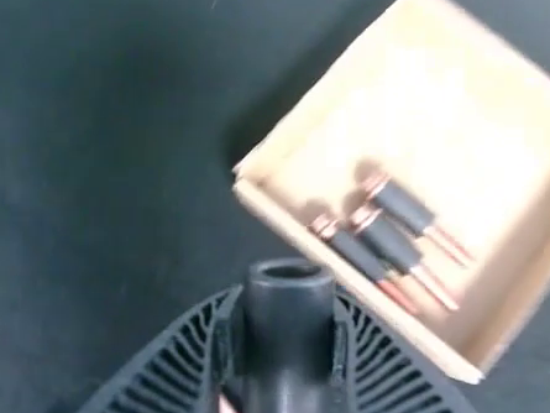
**Question:** Tell me the distance between the camera and the black sleeve seen at (284, 362). Use cm. Use a full sentence.
**Answer:** The distance from the camera to the black sleeve seen at (284, 362) comes out to 11.8 cm.

**Question:** Tell which is farther away: the cardboard box seen at (504, 134) or the point at (350, 381). Use a full sentence.
**Answer:** Of the cardboard box seen at (504, 134) and the point at (350, 381), the one with the larger depth is the cardboard box seen at (504, 134).

**Question:** How far from the cardboard box seen at (504, 134) is the point at (380, 132), in cm? Reply in plain English.
**Answer:** Straight-line distance, the point at (380, 132) to the cardboard box seen at (504, 134): 7.6 cm.

**Question:** 63 cm — is the point at (124, 198) closer than that to the camera? Return a boolean.
**Answer:** True

**Question:** Let me know the depth of the point at (282, 246). Use cm. Use a full sentence.
**Answer:** The point at (282, 246) has a depth from the camera of 32.9 cm.

**Question:** Range to the point at (380, 132), in cm? Use a full sentence.
**Answer:** The camera is separated from the point at (380, 132) by 33.8 cm.

